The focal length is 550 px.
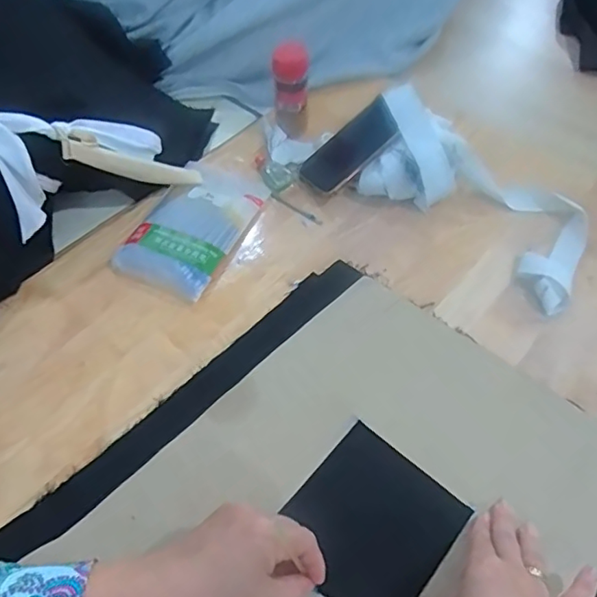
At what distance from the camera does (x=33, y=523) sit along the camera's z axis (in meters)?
0.439

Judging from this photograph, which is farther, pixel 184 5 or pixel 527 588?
pixel 184 5

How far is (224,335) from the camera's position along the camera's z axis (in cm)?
54.3

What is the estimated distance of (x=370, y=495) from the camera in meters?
0.445

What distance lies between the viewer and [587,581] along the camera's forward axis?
374 millimetres

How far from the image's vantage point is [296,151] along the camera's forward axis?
678mm

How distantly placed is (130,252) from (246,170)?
175 mm

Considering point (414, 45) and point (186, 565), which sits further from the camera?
point (414, 45)

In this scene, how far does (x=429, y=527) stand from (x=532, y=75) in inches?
25.72

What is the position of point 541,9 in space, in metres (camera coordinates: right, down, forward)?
(0.389, -0.462, 0.875)

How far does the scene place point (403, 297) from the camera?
55.7cm

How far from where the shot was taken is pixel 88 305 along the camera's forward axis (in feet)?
1.849

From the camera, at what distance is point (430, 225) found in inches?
24.09

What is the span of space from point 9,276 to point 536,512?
560 millimetres

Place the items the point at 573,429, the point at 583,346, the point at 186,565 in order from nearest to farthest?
the point at 186,565 < the point at 573,429 < the point at 583,346

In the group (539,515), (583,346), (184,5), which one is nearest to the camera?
(539,515)

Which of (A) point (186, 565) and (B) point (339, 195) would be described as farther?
(B) point (339, 195)

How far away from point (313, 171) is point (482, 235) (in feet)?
0.681

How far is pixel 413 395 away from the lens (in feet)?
1.585

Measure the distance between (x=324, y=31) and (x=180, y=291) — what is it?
442 mm

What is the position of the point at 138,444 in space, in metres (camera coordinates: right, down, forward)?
(-0.139, 0.126, 0.474)

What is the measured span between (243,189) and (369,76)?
0.945 feet

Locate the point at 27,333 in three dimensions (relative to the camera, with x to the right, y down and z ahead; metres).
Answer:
(-0.271, 0.035, 0.546)
